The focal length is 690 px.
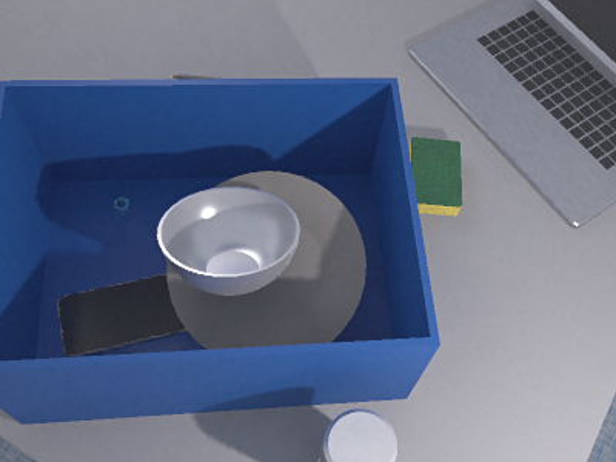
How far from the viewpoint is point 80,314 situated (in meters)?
0.759

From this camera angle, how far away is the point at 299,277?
72.4 centimetres

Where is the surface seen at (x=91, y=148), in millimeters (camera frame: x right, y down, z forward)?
(-242, -91, 799)

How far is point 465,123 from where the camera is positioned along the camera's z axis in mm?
930

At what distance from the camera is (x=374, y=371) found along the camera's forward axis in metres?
0.644

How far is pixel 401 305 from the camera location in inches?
28.16

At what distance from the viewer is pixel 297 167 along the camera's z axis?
33.69 inches

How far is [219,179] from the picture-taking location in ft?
2.833

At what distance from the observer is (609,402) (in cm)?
74.5

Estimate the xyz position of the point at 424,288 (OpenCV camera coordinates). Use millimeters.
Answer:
(105, 52, 617)

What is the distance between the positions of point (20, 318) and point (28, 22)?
466 millimetres

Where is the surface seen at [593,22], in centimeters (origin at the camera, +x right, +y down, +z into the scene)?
(40.7, -29.6, 98.5)

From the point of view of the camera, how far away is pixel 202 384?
0.637 meters
